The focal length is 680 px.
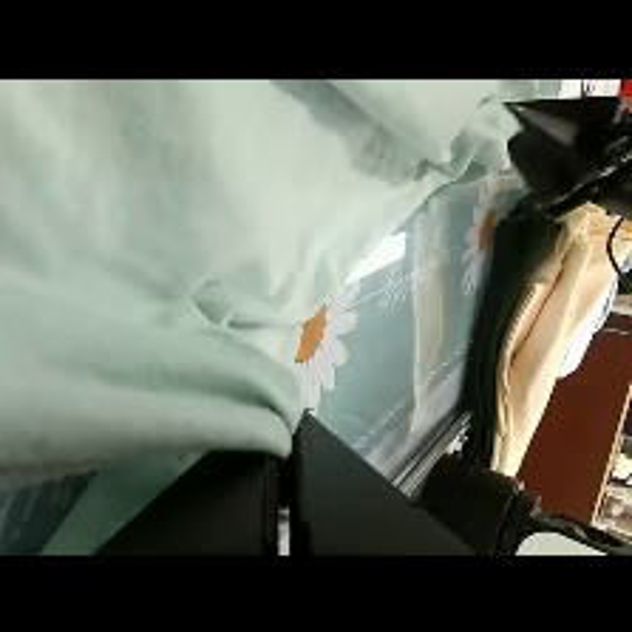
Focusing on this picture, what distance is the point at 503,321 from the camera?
68.7cm

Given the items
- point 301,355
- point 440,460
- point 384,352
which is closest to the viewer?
point 301,355

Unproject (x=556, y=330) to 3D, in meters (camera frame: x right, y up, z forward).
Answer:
(0.242, -0.014, 0.692)

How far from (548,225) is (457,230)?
142mm

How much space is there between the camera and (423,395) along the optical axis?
0.590 m

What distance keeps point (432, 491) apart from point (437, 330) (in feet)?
0.474

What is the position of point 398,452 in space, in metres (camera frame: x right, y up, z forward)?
(0.068, -0.113, 0.565)

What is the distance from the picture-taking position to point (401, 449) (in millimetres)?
569

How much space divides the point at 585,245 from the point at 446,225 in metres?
0.203

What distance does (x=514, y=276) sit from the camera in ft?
2.226

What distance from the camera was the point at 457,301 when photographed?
1.997ft

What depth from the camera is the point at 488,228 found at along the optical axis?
2.085 ft

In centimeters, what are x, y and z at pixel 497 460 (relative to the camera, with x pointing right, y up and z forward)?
(19.5, -15.6, 73.7)

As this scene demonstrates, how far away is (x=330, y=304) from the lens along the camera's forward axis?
391 mm

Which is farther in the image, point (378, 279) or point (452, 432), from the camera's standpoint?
point (452, 432)

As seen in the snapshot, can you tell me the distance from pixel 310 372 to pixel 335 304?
0.042 m

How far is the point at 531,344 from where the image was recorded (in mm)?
703

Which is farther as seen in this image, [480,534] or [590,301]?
[590,301]

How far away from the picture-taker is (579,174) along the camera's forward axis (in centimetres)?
46.9

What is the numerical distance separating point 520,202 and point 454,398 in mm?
211

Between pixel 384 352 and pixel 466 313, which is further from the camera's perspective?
pixel 466 313

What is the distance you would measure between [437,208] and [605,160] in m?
0.115

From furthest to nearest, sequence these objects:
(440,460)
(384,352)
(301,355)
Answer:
(440,460), (384,352), (301,355)
